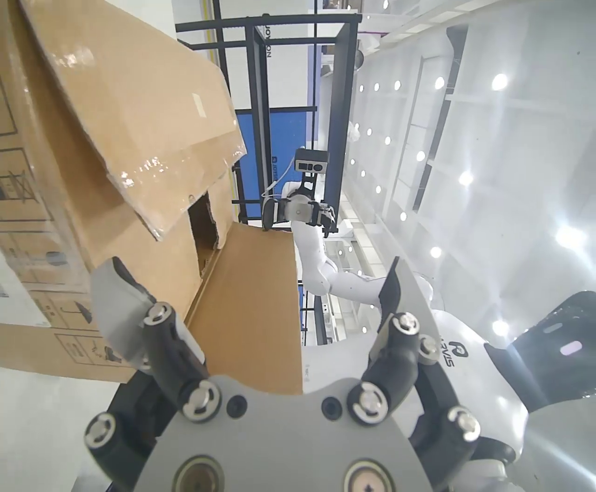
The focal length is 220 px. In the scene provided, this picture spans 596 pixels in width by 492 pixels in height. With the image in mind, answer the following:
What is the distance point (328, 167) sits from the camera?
1.096 metres

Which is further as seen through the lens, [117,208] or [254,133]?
[254,133]

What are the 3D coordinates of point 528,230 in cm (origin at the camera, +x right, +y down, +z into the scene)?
(361.8, -29.7, 306.1)

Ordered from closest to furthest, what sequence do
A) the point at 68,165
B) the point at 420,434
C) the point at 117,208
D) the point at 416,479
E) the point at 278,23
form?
the point at 416,479 < the point at 420,434 < the point at 68,165 < the point at 117,208 < the point at 278,23

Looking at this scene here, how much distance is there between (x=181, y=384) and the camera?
66 millimetres

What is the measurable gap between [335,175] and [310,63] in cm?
221.2

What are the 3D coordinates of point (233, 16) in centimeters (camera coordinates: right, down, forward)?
(-53.4, -245.9, 218.5)

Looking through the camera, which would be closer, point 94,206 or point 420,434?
point 420,434

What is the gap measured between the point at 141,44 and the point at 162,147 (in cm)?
6.6

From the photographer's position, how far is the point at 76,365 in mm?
154

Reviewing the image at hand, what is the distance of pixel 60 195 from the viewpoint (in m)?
0.091

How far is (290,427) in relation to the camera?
0.053 m

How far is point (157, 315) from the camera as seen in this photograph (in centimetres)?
8.1

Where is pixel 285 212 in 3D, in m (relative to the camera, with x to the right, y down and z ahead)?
(0.001, -0.076, 0.453)

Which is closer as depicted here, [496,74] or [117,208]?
[117,208]

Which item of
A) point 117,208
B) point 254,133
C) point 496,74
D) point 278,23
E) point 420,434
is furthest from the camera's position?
point 496,74

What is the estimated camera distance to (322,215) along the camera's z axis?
410 mm

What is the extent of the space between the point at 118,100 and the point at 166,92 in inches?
2.36

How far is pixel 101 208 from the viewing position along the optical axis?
11.4cm

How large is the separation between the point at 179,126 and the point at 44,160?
0.333ft

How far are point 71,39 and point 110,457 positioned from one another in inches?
6.02

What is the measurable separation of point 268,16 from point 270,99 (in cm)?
220.8

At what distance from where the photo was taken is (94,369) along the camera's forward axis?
0.513ft
